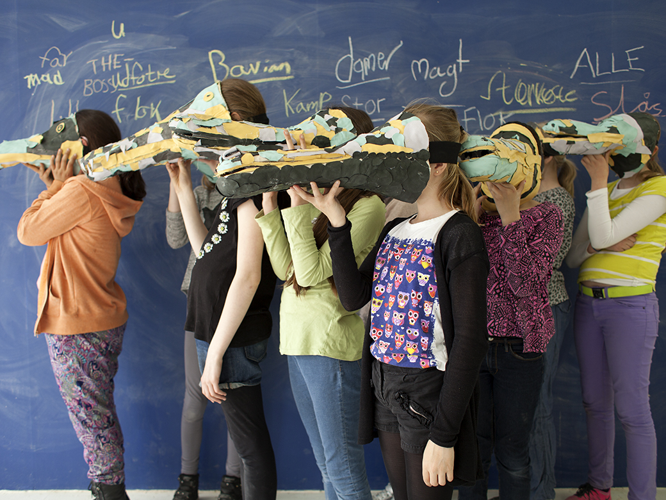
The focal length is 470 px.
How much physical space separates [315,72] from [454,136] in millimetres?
1073

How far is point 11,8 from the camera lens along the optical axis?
198 centimetres

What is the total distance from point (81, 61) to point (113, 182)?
72 cm

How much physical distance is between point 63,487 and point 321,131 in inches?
78.7

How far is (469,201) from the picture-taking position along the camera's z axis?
112 cm

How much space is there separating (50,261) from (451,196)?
1.40 meters

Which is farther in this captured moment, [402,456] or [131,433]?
[131,433]

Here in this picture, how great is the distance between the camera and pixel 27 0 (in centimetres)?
199

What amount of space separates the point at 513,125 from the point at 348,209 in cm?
53

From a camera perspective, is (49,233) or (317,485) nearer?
(49,233)

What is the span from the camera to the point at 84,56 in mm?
1989

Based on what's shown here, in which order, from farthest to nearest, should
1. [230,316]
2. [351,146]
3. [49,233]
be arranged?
1. [49,233]
2. [230,316]
3. [351,146]

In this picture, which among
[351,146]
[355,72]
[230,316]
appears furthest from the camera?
[355,72]

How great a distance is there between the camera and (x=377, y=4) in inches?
76.2

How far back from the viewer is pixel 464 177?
1119 mm

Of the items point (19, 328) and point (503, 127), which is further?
point (19, 328)

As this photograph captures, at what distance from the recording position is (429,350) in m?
1.00

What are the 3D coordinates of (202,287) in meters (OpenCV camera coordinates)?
(-0.39, 0.11, 1.37)

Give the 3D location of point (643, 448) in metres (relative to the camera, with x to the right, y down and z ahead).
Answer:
(1.09, 0.70, 1.66)

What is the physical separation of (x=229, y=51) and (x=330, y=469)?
165 centimetres

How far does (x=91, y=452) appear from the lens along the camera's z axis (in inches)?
63.9

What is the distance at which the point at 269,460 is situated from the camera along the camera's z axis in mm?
1389

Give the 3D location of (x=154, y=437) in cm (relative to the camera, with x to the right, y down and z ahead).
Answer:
(-79, 82, 204)
